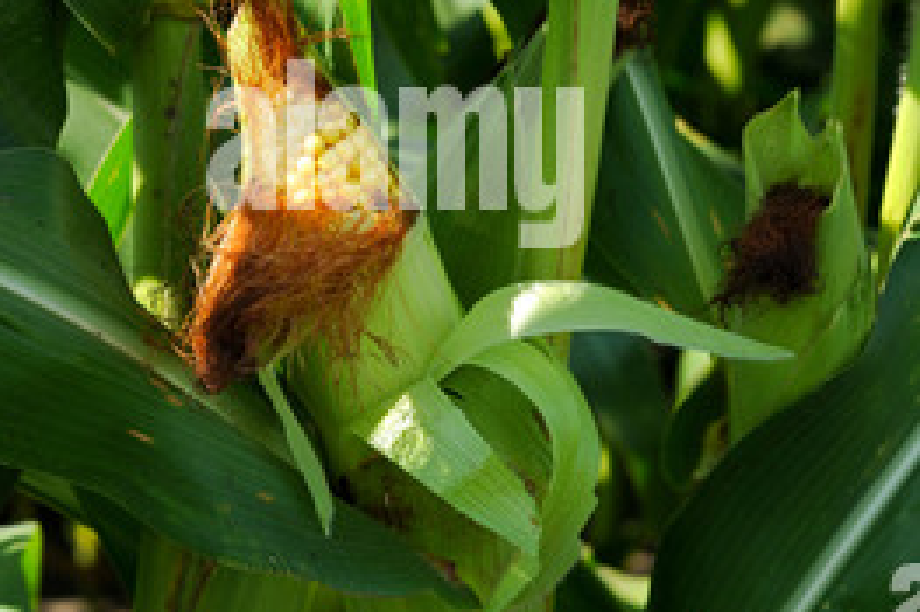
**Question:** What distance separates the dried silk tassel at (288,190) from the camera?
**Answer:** 814mm or so.

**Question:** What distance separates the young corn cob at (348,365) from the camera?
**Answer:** 844mm or so.

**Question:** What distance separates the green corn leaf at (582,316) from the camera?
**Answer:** 802mm or so.

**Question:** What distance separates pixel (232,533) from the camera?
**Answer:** 836mm or so.

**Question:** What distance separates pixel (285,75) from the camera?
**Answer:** 835mm or so.

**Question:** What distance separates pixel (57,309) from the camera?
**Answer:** 845mm or so.

